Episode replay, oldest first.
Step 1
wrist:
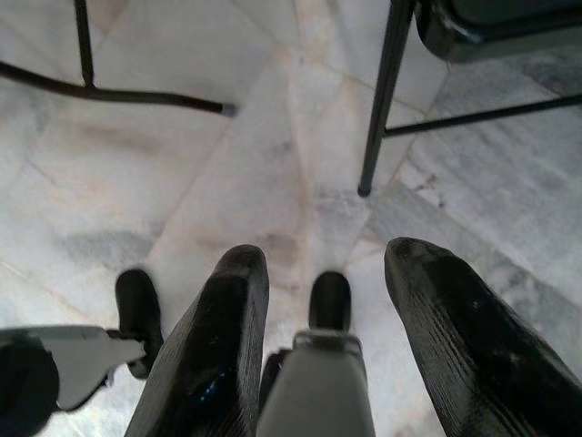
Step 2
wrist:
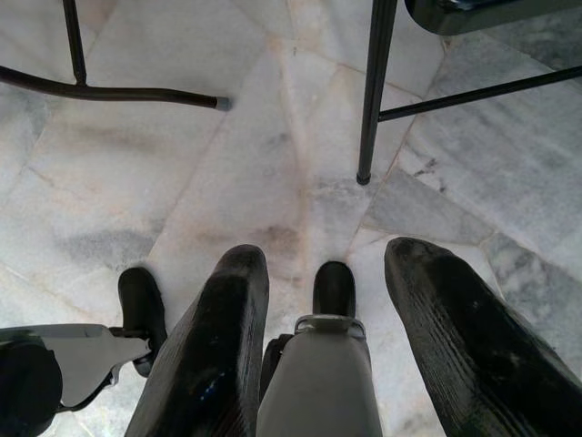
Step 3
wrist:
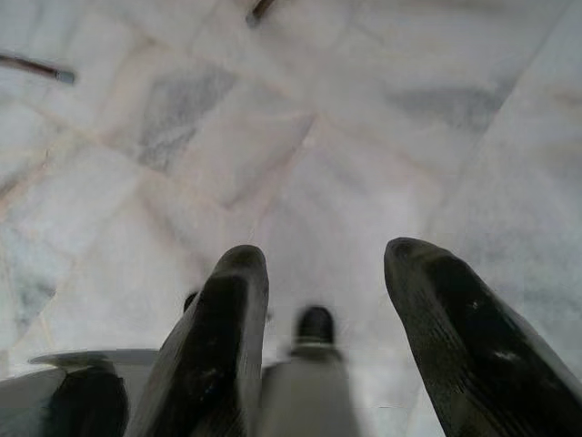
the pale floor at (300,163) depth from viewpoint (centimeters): 71.5
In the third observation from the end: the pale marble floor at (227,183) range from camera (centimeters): 68.8
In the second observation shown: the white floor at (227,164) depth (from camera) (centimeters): 68.6
